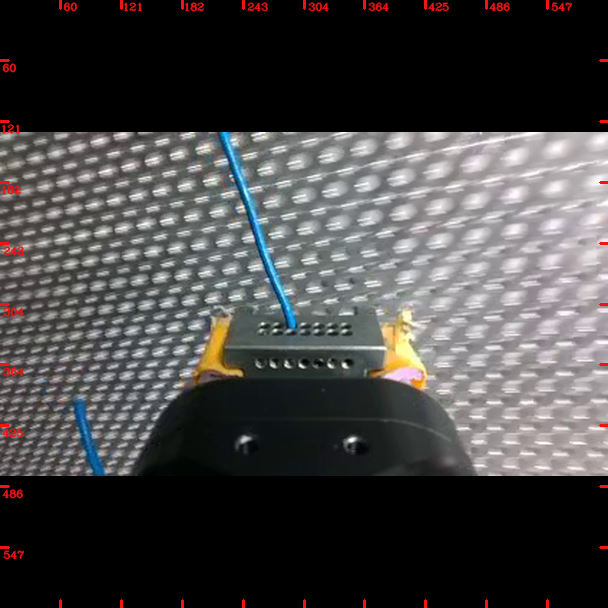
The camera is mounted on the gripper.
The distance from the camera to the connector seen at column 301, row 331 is one hundred sixteen millimetres.
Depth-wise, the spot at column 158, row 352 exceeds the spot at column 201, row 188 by sixty-one millimetres.
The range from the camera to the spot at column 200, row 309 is three hundred twenty-six millimetres.
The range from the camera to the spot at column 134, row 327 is three hundred fifty millimetres.
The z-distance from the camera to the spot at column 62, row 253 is three hundred forty-four millimetres.
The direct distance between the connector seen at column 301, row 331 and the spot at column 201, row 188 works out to two hundred seven millimetres.
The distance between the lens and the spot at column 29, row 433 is four hundred thirty-nine millimetres.
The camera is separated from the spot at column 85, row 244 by three hundred thirty-five millimetres.
